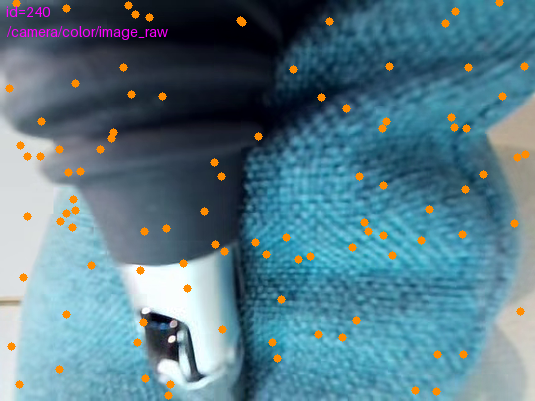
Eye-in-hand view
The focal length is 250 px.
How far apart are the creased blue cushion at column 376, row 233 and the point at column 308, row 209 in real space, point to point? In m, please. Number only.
0.024
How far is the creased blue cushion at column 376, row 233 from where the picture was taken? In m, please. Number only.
0.080
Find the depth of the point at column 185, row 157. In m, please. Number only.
0.062
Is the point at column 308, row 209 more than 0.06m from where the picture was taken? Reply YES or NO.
YES
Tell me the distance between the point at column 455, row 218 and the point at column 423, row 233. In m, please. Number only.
0.012
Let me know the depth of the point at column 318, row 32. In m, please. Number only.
0.077
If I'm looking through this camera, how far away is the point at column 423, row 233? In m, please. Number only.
0.081
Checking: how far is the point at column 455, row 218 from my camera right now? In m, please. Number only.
0.082
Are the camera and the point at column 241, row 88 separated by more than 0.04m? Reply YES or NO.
YES
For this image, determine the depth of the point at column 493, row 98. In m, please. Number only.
0.083
